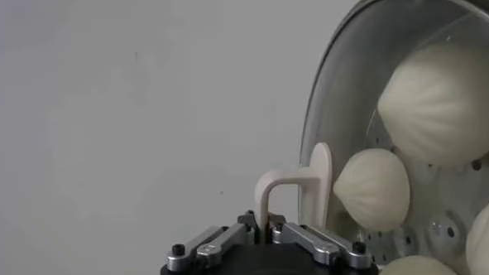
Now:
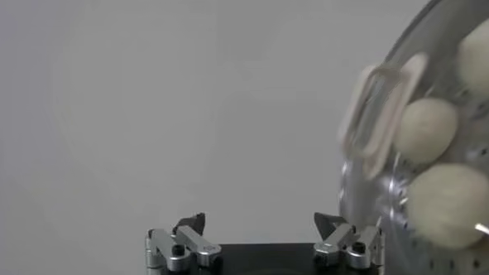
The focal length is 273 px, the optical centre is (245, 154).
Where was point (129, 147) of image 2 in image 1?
[71, 246]
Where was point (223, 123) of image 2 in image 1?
[166, 193]
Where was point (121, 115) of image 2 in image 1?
[50, 215]
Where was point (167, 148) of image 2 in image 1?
[114, 236]
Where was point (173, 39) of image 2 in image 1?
[80, 118]
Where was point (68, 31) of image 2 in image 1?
out of view
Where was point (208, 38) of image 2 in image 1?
[119, 106]
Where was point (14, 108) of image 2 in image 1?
out of view
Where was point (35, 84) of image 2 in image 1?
out of view
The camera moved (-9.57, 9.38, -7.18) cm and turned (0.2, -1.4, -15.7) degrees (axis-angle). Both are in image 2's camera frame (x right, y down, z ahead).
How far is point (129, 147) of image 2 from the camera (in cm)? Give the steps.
In image 1: (71, 246)
Lens distortion: small
Corrected for the turn = (71, 246) rotated by (-0.2, 1.4, 15.7) degrees = (62, 197)
Disparity in x = 62 - 129 = -67 px
Pixels from centre = 62 - 245 = -183 px
Depth = (focal length * move right - pixels from centre * move ahead) / disparity = (273 * (-9.57) - (-183) * (-7.18)) / (-67) = (-2612.61 - 1313.94) / (-67) = -3926.55 / (-67) = 58.6 cm
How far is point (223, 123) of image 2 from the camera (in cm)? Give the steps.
In image 1: (166, 193)
Lens distortion: small
Corrected for the turn = (166, 193) rotated by (-0.2, 1.4, 15.7) degrees = (165, 172)
Disparity in x = 165 - 223 = -58 px
Pixels from centre = 165 - 245 = -80 px
Depth = (focal length * move right - pixels from centre * move ahead) / disparity = (273 * (-9.57) - (-80) * (-7.18)) / (-58) = (-2612.61 - 574.4) / (-58) = -3187.01 / (-58) = 54.9 cm
